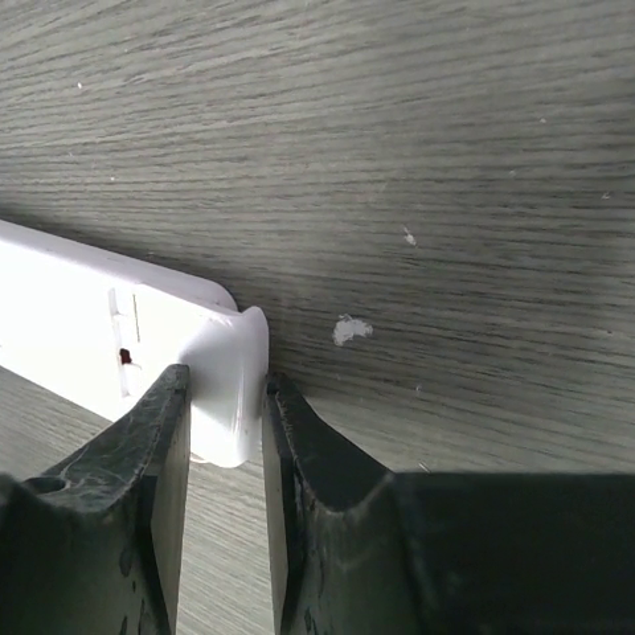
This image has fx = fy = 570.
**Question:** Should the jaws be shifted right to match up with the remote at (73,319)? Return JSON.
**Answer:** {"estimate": false}

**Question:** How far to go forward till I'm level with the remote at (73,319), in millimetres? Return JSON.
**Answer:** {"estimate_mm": 26}

